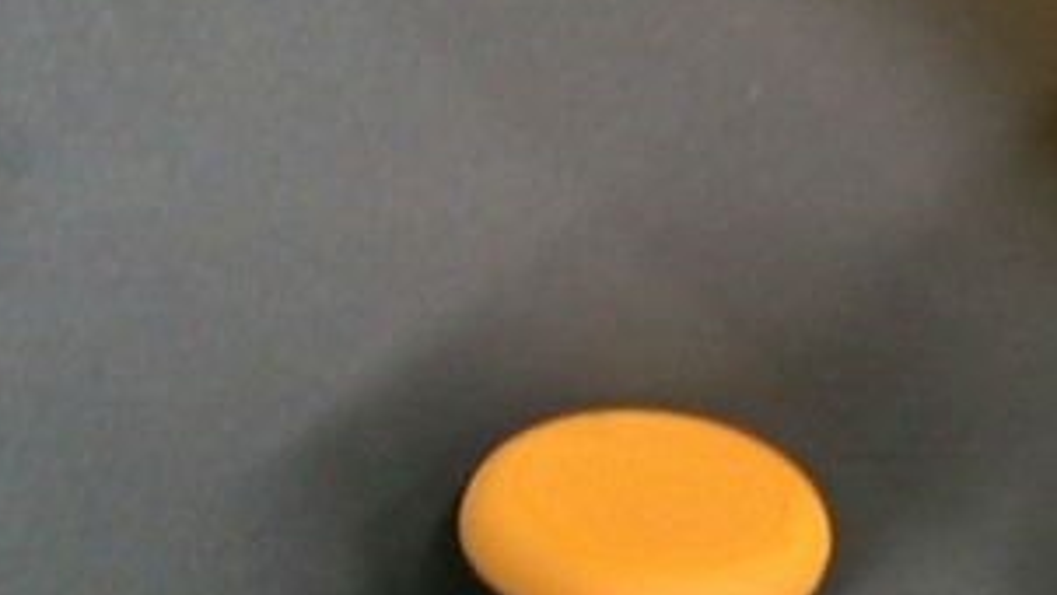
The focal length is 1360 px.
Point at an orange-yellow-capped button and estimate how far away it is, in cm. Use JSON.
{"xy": [638, 530], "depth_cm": 13.4}
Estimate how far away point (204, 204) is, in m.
0.149
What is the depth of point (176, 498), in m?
0.157
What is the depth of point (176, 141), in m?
0.146
